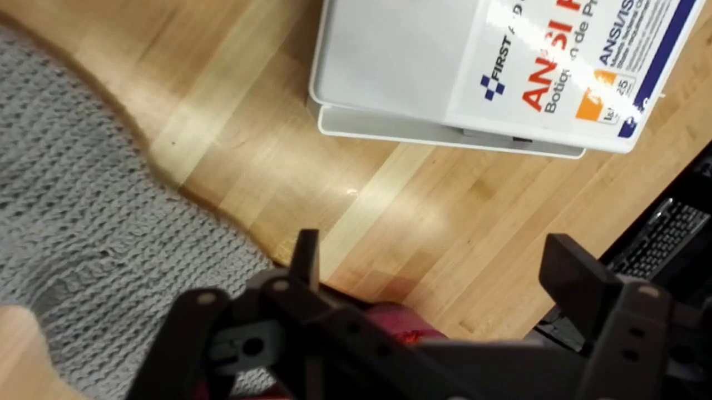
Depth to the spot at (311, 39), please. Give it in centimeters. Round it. It's roughly 25 centimeters from the lens.
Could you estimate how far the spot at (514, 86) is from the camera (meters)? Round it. The camera is 0.22 meters from the spot at (514, 86).
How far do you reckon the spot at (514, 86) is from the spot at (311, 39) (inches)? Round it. About 5 inches apart.
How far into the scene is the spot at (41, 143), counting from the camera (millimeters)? About 211 millimeters.
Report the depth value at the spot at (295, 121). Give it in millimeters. Roughly 264 millimeters from the viewpoint.
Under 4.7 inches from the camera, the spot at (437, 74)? nope
